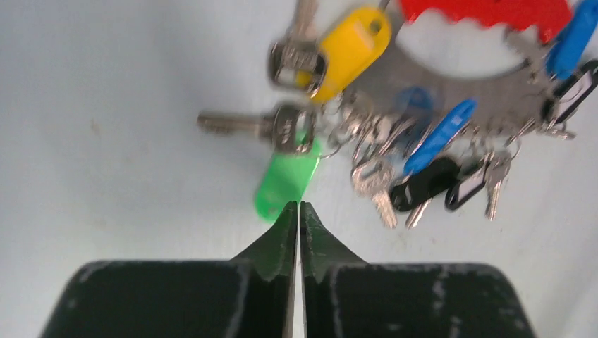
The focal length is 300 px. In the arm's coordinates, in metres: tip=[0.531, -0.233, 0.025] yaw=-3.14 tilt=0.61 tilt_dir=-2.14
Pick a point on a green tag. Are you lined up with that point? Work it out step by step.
Green tag: pixel (289, 174)
Where the gripper would land if it went straight down: (293, 202)
Error right in the picture ≈ -0.002 m
Error up in the picture ≈ 0.016 m
Picture right, in the arm's axes = (cos(yaw), sin(yaw)) = (cos(-3.14), sin(-3.14)) = (-1.000, -0.002)
Picture up, in the arm's axes = (-sin(yaw), cos(yaw)) = (0.002, -1.000)
Move = error right × picture right + error up × picture up = -0.002 × (-1.000, -0.002) + 0.016 × (0.002, -1.000) = (0.002, -0.016) m
New position = tip + move = (0.531, -0.233) + (0.002, -0.016) = (0.533, -0.249) m
Distance to move = √(0.002² + (-0.016)²) = 0.016 m
Lined up (within 0.02 m)? 0.016 < 0.02, so yes
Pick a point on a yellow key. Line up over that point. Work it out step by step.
Yellow key: pixel (355, 42)
Where the gripper would land if it went straight down: (293, 202)
Error right in the picture ≈ 0.026 m
Error up in the picture ≈ 0.075 m
Picture right, in the arm's axes = (cos(yaw), sin(yaw)) = (cos(-3.14), sin(-3.14)) = (-1.000, -0.002)
Picture up, in the arm's axes = (-sin(yaw), cos(yaw)) = (0.002, -1.000)
Move = error right × picture right + error up × picture up = 0.026 × (-1.000, -0.002) + 0.075 × (0.002, -1.000) = (-0.026, -0.075) m
New position = tip + move = (0.531, -0.233) + (-0.026, -0.075) = (0.505, -0.308) m
Distance to move = √((-0.026)² + (-0.075)²) = 0.079 m
Lined up before moving (within 0.02 m)? 0.079 ≥ 0.02, so no
